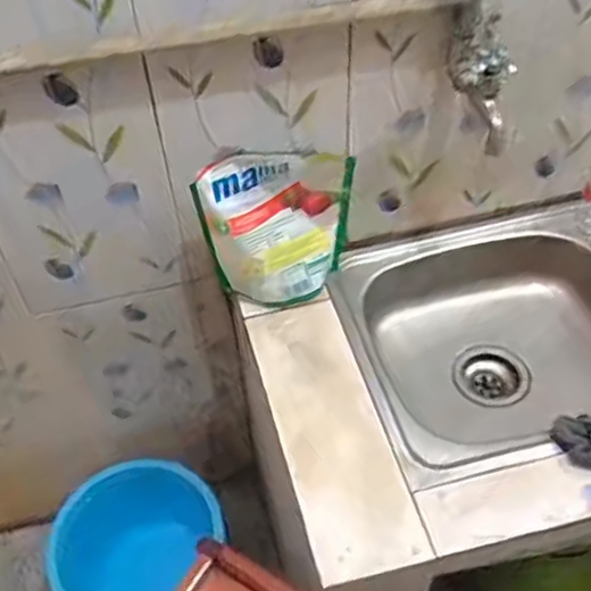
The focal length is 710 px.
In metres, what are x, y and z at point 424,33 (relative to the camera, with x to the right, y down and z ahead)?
(0.151, -0.308, 0.853)

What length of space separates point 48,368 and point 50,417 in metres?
0.142

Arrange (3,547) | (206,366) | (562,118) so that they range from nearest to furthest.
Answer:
(562,118), (206,366), (3,547)

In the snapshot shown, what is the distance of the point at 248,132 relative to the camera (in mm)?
904

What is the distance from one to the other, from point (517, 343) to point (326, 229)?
0.348m

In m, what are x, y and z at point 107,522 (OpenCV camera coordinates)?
(-0.336, 0.406, 1.247)

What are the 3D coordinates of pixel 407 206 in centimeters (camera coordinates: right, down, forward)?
(16.8, -13.4, 108.7)

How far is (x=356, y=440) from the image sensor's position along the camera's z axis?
2.917 ft

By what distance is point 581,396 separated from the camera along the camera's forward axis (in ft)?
3.423

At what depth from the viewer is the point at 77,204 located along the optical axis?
929 millimetres

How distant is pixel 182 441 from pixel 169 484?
9.5cm

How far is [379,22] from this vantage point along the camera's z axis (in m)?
0.831

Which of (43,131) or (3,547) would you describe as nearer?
(43,131)

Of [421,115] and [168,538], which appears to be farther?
[168,538]

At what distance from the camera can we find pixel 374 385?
3.103 feet

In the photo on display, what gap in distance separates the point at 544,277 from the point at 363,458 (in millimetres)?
467

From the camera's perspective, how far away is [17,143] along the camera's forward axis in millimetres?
843

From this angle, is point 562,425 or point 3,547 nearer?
point 562,425

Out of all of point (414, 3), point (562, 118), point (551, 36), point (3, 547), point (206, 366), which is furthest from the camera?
point (3, 547)

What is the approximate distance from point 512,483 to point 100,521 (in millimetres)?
743

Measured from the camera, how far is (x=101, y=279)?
104.5cm

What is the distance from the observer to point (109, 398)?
126.4 cm

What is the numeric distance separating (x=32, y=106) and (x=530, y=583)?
3.972 ft
